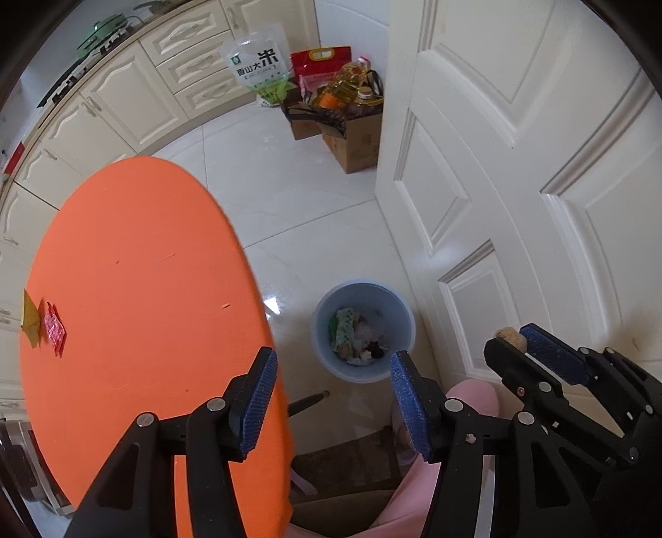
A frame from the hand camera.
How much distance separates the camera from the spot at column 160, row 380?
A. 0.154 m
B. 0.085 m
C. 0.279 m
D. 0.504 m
A
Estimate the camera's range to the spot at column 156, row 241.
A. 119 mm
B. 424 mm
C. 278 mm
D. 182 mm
D
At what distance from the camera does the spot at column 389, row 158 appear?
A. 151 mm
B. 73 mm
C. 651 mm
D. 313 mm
C
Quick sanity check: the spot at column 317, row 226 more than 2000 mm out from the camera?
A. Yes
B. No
B
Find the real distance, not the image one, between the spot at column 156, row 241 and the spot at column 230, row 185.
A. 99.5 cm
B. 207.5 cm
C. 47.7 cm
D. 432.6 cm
A
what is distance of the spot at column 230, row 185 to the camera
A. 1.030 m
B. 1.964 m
A
